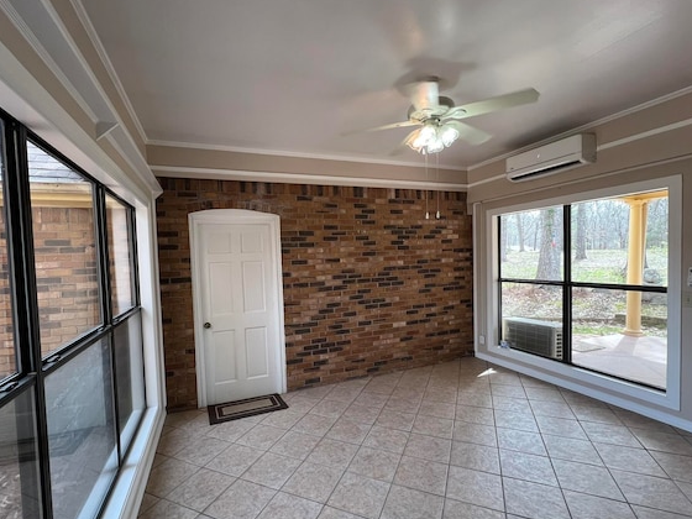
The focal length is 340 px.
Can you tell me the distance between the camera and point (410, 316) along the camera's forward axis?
443 centimetres

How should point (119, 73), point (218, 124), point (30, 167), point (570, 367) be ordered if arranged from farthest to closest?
point (570, 367)
point (218, 124)
point (119, 73)
point (30, 167)

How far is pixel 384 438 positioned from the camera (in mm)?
2756

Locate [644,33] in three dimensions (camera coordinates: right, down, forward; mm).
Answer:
(1599, -1208, 1907)

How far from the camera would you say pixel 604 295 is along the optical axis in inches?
137

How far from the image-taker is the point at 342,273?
4010 mm

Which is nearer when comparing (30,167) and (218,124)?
(30,167)

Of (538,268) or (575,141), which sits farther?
(538,268)

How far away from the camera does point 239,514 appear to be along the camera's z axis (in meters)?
1.94

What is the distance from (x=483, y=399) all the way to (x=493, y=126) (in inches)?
105

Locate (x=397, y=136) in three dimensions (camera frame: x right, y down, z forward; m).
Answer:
(0.49, -1.19, 3.33)

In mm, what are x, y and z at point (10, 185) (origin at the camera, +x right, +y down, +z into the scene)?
(-1128, -245, 1094)

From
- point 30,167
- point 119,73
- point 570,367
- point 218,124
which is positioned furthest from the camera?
point 570,367

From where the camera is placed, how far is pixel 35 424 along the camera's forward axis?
1.12 meters

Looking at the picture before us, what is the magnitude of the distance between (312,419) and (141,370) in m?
1.59

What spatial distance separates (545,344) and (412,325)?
1527 mm

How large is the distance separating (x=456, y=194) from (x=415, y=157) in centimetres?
98

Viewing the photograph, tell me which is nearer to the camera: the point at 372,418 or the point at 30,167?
the point at 30,167

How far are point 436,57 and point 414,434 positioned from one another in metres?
2.76

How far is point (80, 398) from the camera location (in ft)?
5.24

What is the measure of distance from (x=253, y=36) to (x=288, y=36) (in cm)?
18

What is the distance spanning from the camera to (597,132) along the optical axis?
3.17m

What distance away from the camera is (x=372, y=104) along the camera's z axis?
2.56 metres
